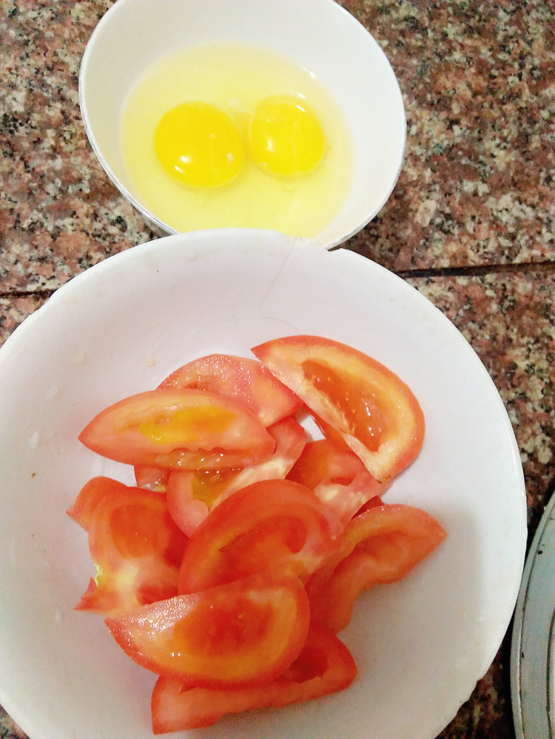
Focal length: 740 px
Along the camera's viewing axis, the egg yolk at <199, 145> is 28.7 centimeters out.
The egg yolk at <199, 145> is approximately 3.7 centimeters in width.
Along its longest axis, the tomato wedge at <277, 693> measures 6.4 centimeters.
